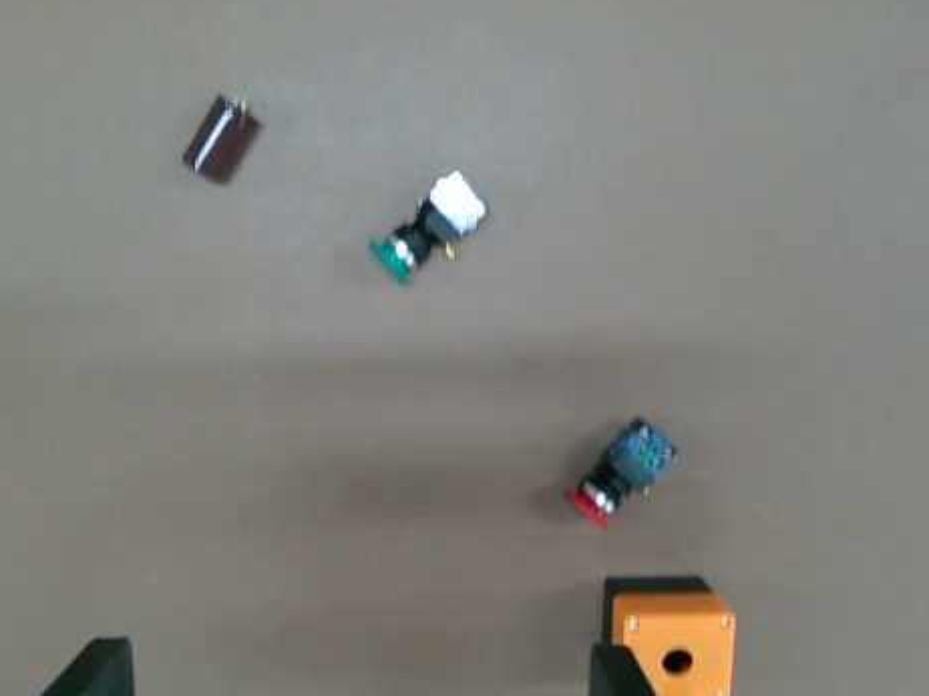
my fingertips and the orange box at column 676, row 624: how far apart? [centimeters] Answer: approx. 43.1 cm
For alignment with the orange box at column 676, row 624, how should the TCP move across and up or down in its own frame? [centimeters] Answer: right by 19.2 cm, then down by 15.3 cm
